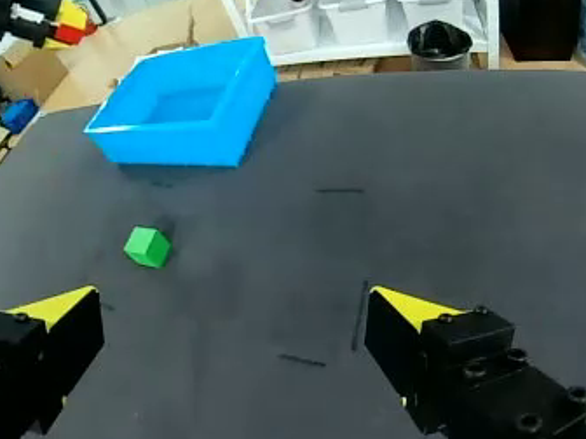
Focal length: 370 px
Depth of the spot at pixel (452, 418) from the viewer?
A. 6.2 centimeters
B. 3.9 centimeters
A.
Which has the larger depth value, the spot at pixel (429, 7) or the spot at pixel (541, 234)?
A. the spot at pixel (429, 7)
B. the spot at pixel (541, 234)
A.
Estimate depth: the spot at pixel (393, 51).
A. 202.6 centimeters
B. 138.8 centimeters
B.
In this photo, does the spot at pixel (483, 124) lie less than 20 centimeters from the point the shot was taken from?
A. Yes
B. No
B.
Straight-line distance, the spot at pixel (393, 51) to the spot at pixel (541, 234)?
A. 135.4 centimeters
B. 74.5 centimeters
A.
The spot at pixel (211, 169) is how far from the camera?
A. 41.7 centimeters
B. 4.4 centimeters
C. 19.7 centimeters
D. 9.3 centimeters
A.
